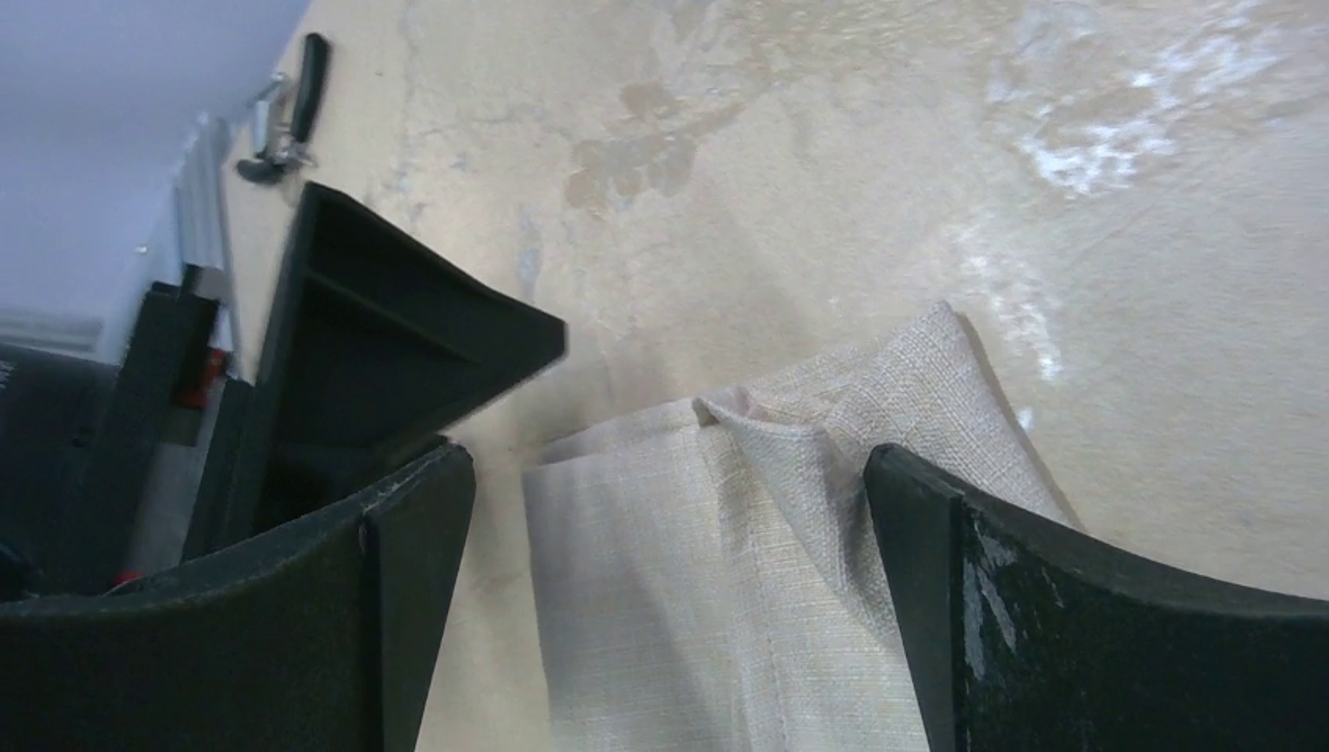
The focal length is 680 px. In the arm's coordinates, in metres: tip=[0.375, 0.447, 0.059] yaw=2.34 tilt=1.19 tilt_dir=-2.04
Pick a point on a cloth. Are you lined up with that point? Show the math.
Cloth: pixel (721, 646)
Where the gripper would land if lowered straight down: (750, 463)
Error right in the picture ≈ -0.013 m
Error up in the picture ≈ -0.047 m
Picture right, in the arm's axes = (cos(yaw), sin(yaw)) = (cos(2.34), sin(2.34)) = (-0.696, 0.718)
Picture up, in the arm's axes = (-sin(yaw), cos(yaw)) = (-0.718, -0.696)
Move = error right · picture right + error up · picture up = -0.013 · (-0.696, 0.718) + (-0.047) · (-0.718, -0.696) = (0.043, 0.023) m
New position = tip + move = (0.375, 0.447) + (0.043, 0.023) = (0.418, 0.470) m
Distance to move = √(0.043² + 0.023²) = 0.049 m
Lined up (within 0.02 m)? 0.049 ≥ 0.02, so no
